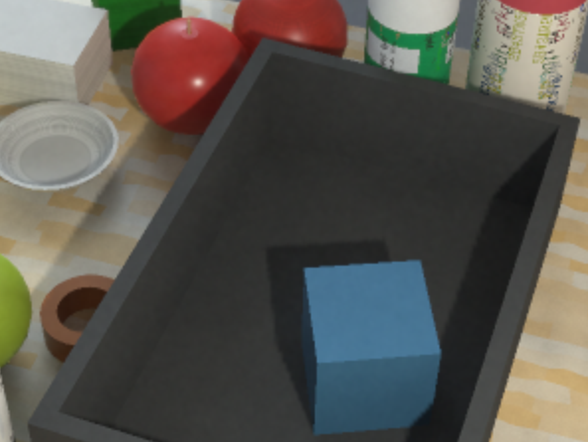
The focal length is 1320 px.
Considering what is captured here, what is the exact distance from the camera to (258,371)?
2.386 feet

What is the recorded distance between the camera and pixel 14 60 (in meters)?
0.844

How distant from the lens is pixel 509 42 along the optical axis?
774 mm

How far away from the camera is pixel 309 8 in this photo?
2.766ft

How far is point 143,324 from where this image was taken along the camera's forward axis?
27.80 inches

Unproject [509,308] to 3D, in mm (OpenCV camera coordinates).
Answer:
(110, 44, 667)

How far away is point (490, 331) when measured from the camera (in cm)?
74.8

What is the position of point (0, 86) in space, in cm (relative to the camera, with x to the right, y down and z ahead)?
(-18.9, -8.8, 86.4)

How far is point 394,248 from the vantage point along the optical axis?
0.790m

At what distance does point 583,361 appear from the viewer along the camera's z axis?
2.423 feet

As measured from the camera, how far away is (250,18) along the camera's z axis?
848mm

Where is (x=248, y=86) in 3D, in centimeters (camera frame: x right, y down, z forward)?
(-2.7, -8.0, 77.9)
